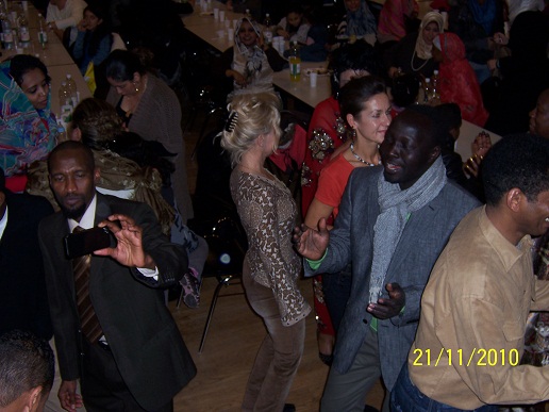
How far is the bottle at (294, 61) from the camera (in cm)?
636.7
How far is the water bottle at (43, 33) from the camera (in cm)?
741.6
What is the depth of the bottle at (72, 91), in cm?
556.5
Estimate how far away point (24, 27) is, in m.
7.762
